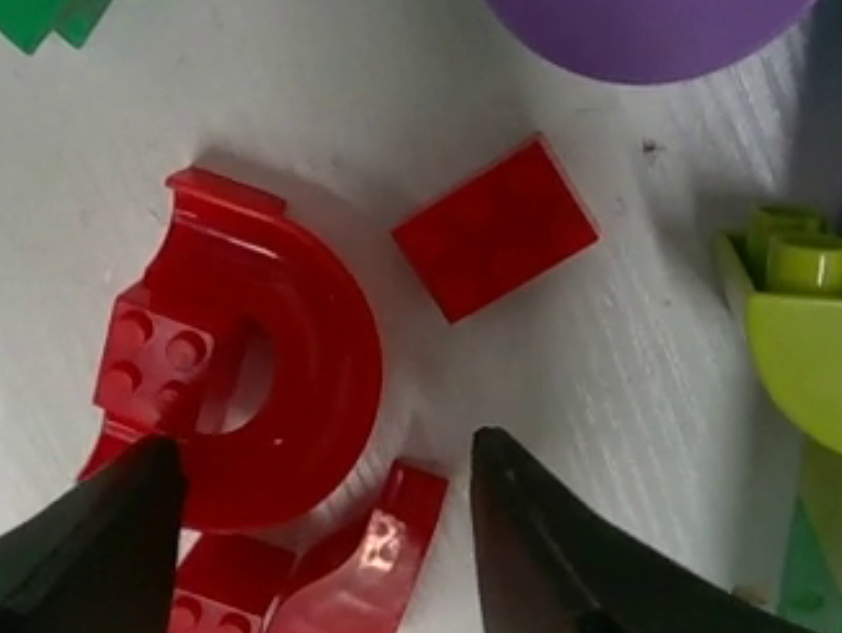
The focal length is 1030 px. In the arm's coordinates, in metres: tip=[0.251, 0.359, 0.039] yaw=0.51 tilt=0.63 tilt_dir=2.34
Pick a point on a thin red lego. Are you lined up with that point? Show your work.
Thin red lego: at (507, 223)
Going straight down, the gripper lands at: (325, 454)
Offset right in the image ≈ 0.026 m
Offset up in the image ≈ 0.034 m
Image right, in the arm's axes = (cos(yaw), sin(yaw)) = (cos(0.51), sin(0.51)) = (0.873, 0.488)
Image up, in the arm's axes = (-sin(yaw), cos(yaw)) = (-0.488, 0.873)
Move = offset right * image right + offset up * image up = 0.026 * (0.873, 0.488) + 0.034 * (-0.488, 0.873) = (0.006, 0.042) m
Goal = tip + move = (0.251, 0.359) + (0.006, 0.042) = (0.257, 0.401) m
Length of the move = sqrt(0.006^2 + 0.042^2) = 0.042 m
Lined up (within 0.02 m)? 0.042 >= 0.02, so no
